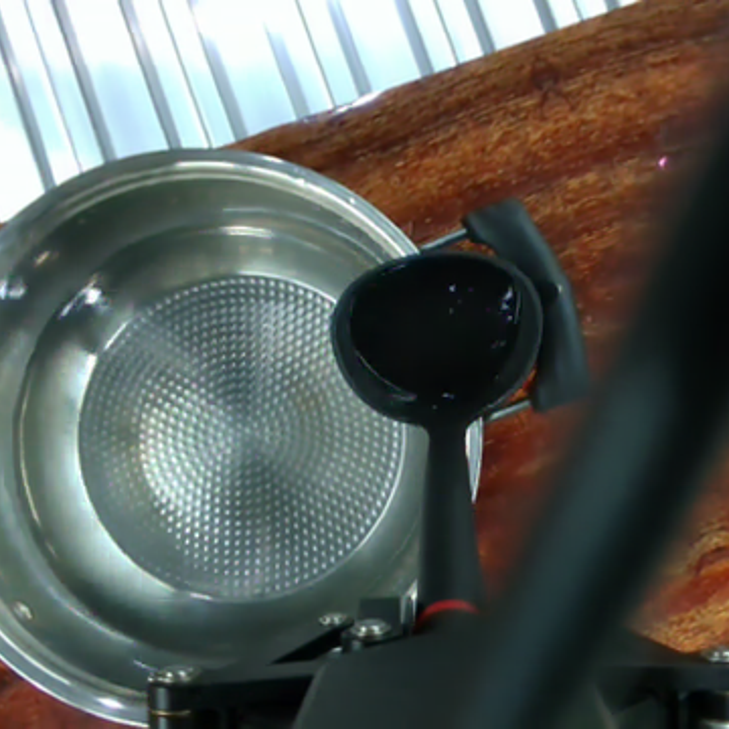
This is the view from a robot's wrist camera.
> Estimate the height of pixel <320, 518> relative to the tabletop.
Roughly 1.6 centimeters
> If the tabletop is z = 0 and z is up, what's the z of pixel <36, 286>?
Roughly 6.1 centimeters
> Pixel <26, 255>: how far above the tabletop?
Roughly 8.4 centimeters
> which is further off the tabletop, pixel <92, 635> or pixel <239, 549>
Pixel <92, 635>
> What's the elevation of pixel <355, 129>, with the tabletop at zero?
Roughly 0.0 centimeters
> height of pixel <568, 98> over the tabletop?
Roughly 0.0 centimeters
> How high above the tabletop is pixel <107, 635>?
Roughly 3.9 centimeters
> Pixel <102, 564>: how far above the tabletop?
Roughly 2.4 centimeters
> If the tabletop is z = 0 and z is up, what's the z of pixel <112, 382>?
Roughly 1.7 centimeters
